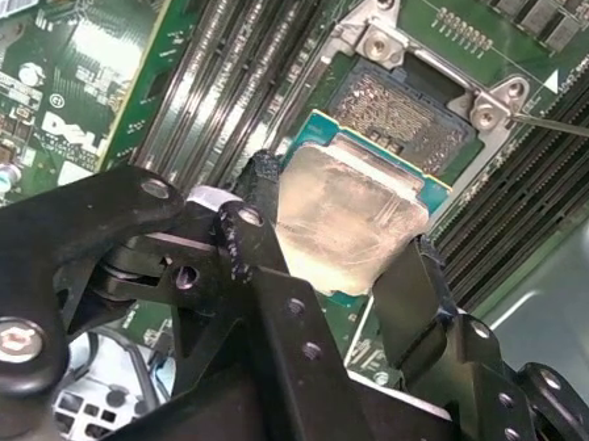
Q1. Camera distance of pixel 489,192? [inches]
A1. 8.0

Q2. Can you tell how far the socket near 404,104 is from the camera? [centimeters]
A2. 18.5

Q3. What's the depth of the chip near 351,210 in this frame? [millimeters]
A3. 143

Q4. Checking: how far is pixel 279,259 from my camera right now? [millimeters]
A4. 104

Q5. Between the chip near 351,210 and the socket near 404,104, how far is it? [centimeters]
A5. 6.1

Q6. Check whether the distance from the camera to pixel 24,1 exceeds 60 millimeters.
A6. Yes.

